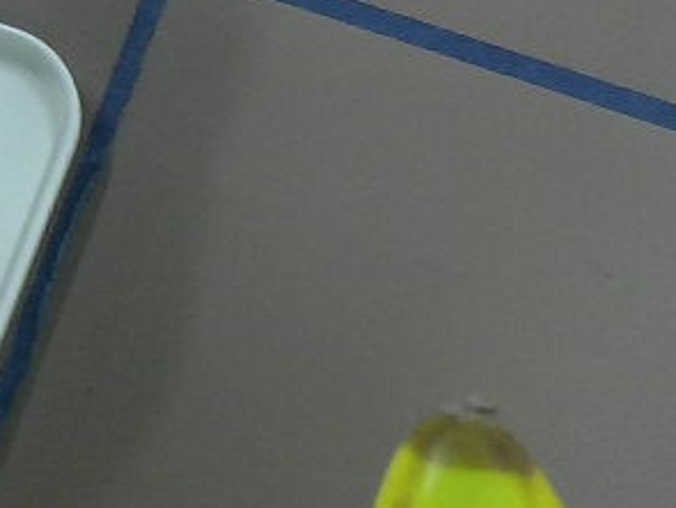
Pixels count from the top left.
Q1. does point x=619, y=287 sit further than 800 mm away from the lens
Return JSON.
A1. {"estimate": false}

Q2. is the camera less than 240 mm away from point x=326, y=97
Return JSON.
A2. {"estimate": false}

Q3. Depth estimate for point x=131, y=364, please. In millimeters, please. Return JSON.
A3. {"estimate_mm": 391}

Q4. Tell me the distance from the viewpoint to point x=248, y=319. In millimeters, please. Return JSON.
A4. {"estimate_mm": 390}

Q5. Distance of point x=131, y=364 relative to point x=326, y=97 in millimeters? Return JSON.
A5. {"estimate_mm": 121}

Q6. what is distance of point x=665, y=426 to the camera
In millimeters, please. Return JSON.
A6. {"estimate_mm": 380}

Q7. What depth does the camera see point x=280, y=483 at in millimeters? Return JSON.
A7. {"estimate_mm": 385}

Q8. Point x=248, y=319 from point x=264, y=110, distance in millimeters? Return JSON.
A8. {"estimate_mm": 77}

